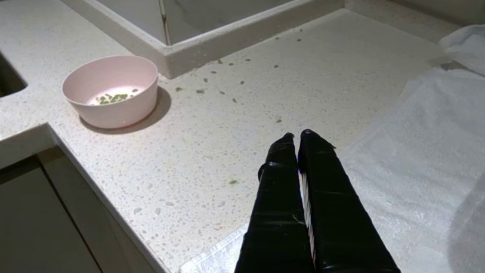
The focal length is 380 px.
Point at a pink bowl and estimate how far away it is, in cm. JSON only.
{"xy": [124, 72], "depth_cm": 55.6}
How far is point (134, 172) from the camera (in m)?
0.443
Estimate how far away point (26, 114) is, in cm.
52.1
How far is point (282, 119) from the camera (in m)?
0.513
